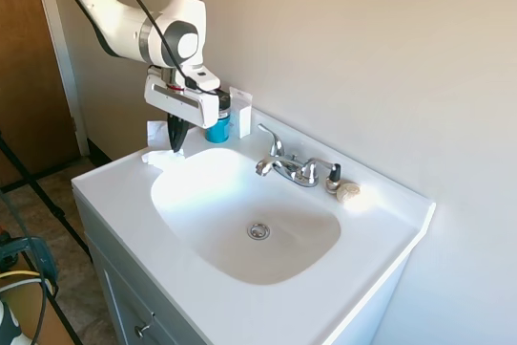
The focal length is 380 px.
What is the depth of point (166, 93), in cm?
84.3
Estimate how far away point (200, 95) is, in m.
0.770
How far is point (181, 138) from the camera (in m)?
0.876
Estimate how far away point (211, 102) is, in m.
0.784
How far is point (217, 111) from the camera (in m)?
0.804
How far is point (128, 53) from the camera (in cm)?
69.9
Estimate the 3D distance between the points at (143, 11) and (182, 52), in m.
0.101
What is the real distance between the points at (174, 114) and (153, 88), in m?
0.078
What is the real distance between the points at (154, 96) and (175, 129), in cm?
9.2
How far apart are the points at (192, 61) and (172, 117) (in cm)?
14.9
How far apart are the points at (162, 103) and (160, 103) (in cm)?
0.7
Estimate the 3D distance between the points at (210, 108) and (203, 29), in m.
0.159
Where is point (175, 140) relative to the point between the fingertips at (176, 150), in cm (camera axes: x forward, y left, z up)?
-2.5, -0.2, 2.4
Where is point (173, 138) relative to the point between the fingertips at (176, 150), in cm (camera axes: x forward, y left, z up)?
-2.1, 0.5, 2.9
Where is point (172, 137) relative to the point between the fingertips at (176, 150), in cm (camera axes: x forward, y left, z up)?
-2.0, 0.7, 3.1
